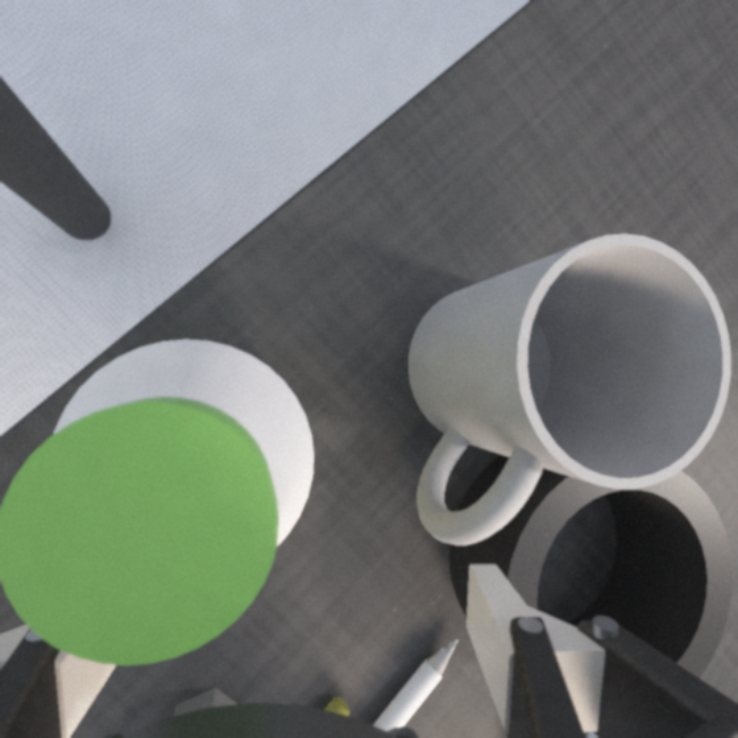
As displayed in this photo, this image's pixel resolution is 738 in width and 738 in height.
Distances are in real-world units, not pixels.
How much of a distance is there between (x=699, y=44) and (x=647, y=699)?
30.7cm

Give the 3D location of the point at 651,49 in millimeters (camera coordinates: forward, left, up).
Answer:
(244, -142, 161)

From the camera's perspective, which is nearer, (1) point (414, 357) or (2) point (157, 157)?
(1) point (414, 357)

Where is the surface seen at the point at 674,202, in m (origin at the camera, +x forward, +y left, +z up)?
(0.246, -0.156, 0.085)

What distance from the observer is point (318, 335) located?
0.660ft

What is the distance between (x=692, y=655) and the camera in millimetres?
188

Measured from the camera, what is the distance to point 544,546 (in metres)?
0.172

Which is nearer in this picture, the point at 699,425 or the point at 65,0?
the point at 699,425

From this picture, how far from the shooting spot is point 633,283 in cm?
15.9

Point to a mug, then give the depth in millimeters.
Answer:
[591, 376], 197 millimeters

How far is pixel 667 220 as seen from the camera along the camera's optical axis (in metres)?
0.245

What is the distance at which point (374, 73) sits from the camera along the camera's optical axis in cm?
103.4

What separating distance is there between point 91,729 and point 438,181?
0.844ft

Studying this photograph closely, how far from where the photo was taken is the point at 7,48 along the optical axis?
2.840 ft

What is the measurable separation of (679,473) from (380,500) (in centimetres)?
11.8

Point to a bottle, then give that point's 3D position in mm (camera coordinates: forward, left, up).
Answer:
[156,504], at (56, 25, -16)

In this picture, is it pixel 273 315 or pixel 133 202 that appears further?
pixel 133 202

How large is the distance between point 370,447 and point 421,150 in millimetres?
132

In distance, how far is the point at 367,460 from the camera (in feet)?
0.675
